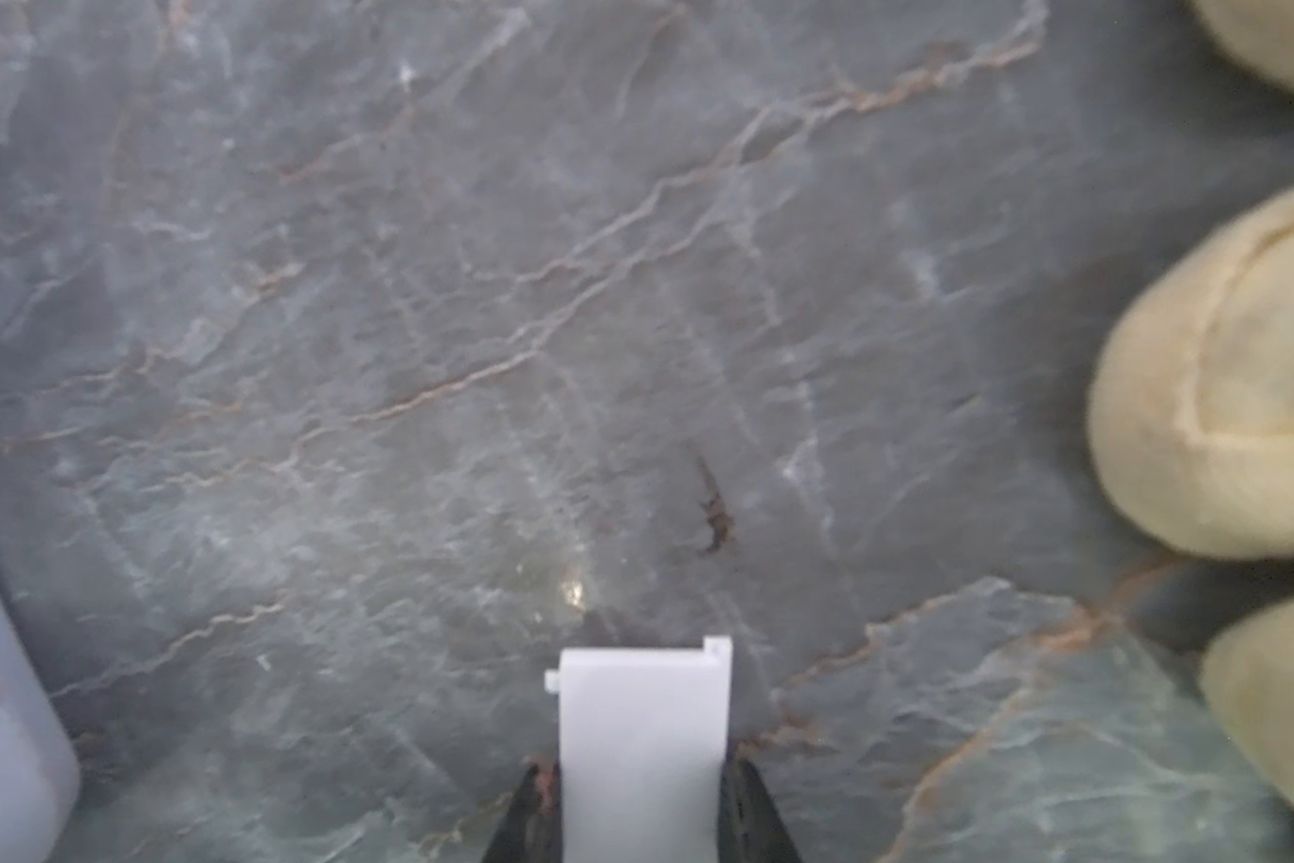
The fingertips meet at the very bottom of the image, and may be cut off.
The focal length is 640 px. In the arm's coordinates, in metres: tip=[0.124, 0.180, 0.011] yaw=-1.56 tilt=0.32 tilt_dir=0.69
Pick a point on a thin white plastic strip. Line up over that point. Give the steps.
Thin white plastic strip: at (643, 702)
Going straight down, the gripper lands at: (637, 804)
Gap right in the picture ≈ 0.001 m
Gap up in the picture ≈ 0.015 m
Picture right, in the arm's axes = (cos(yaw), sin(yaw)) = (cos(-1.56), sin(-1.56)) = (0.011, -1.000)
Picture up, in the arm's axes = (-sin(yaw), cos(yaw)) = (1.000, 0.011)
Move = gap right × picture right + gap up × picture up = 0.001 × (0.011, -1.000) + 0.015 × (1.000, 0.011) = (0.015, -0.001) m
Goal = tip + move = (0.124, 0.180) + (0.015, -0.001) = (0.139, 0.179) m
Length of the move = √(0.015² + (-0.001)²) = 0.015 m
Lined up already (within 0.02 m)? 0.015 < 0.02, so yes
